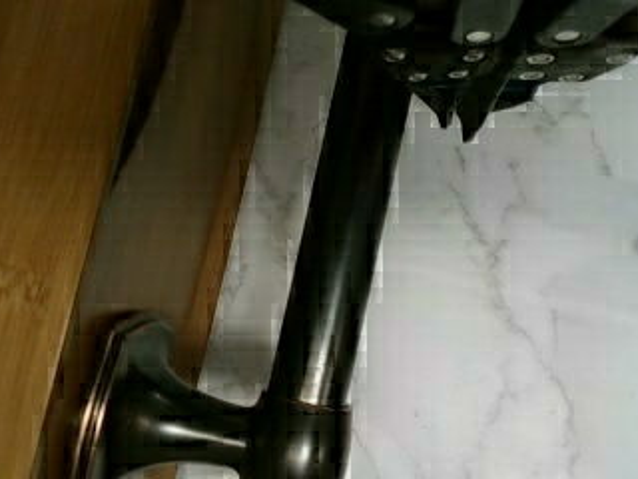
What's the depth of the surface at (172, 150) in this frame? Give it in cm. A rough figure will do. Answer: ~16 centimetres
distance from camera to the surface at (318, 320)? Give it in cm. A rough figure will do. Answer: ~15 centimetres
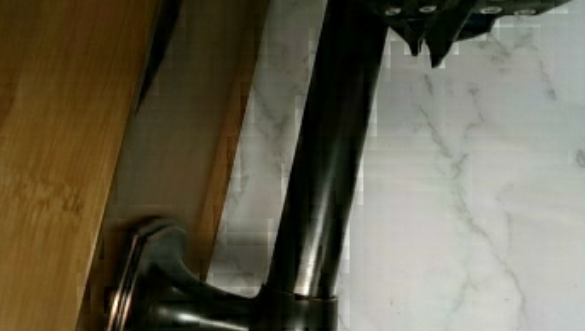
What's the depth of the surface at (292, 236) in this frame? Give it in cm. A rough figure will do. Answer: ~16 centimetres
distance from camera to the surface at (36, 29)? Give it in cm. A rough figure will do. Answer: ~12 centimetres
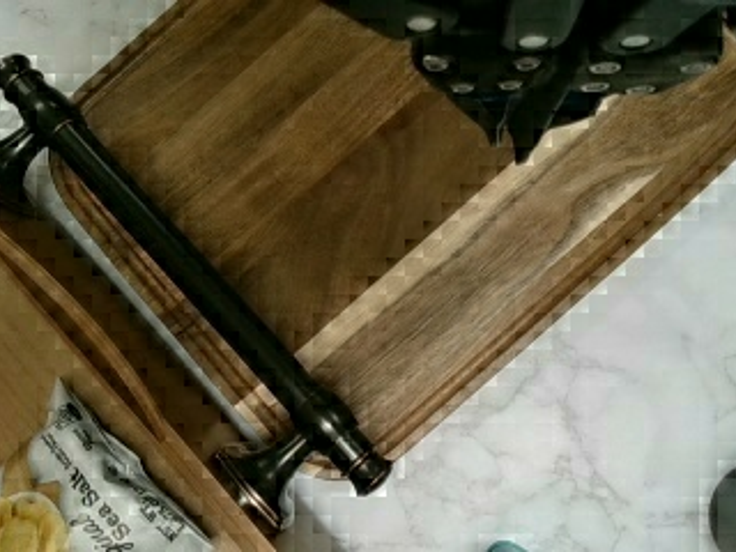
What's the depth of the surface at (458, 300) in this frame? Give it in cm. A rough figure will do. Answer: ~44 centimetres
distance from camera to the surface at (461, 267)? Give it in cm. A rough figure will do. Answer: ~44 centimetres
